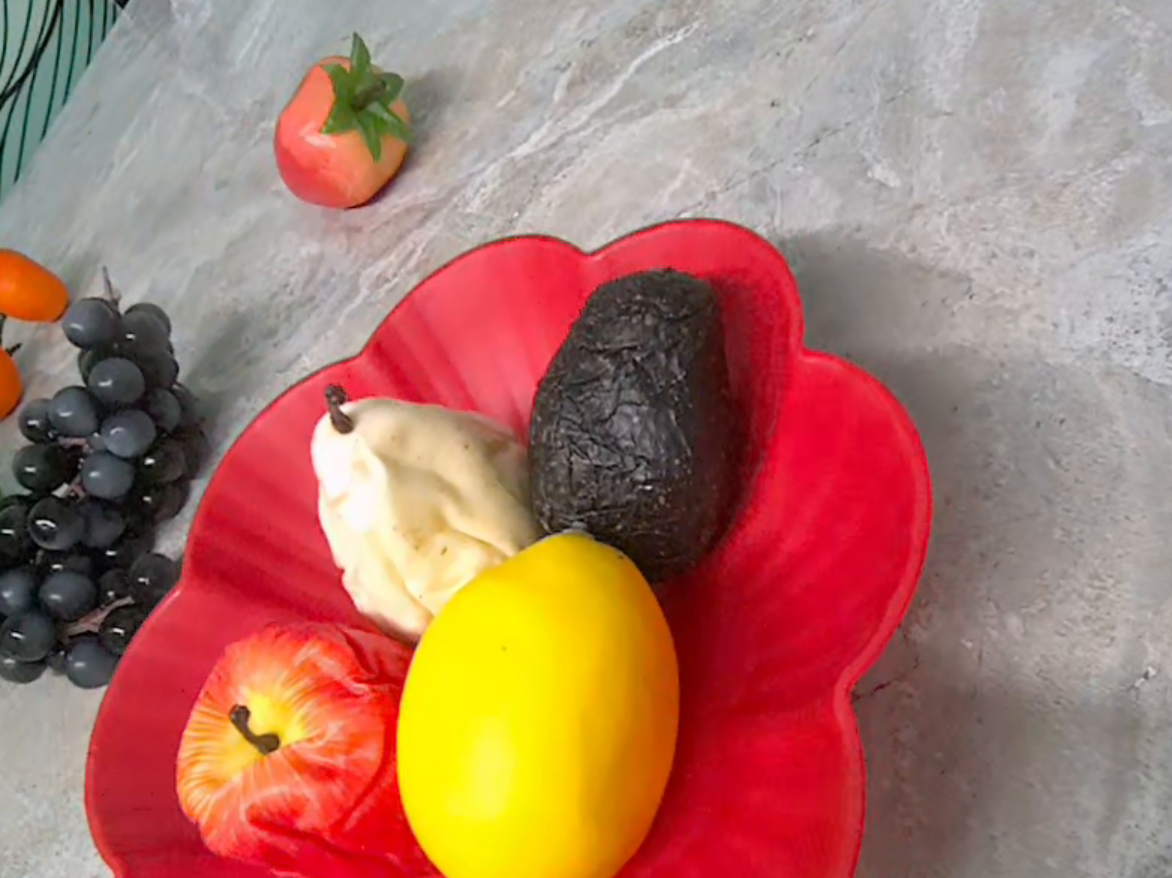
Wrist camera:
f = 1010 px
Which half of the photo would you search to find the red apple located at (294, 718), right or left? left
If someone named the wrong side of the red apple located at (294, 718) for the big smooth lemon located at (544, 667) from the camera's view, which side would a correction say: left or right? right
